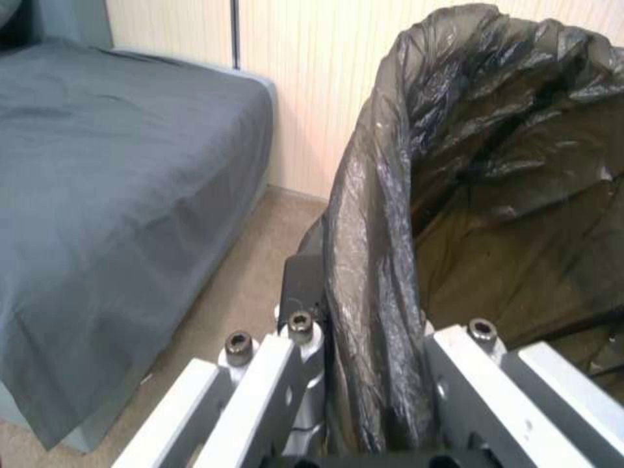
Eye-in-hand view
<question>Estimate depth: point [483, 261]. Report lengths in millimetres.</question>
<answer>217 millimetres or so.</answer>
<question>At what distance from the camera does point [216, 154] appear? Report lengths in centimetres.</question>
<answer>I'd say 59.6 centimetres.</answer>
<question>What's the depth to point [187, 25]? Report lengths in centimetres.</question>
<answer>The camera is 93.1 centimetres from point [187, 25].</answer>
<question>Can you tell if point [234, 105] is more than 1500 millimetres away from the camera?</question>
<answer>no</answer>
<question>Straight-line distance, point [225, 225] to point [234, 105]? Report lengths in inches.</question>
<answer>roughly 8.2 inches</answer>
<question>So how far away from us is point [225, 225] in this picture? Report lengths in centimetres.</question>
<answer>The depth is 66.7 centimetres.</answer>
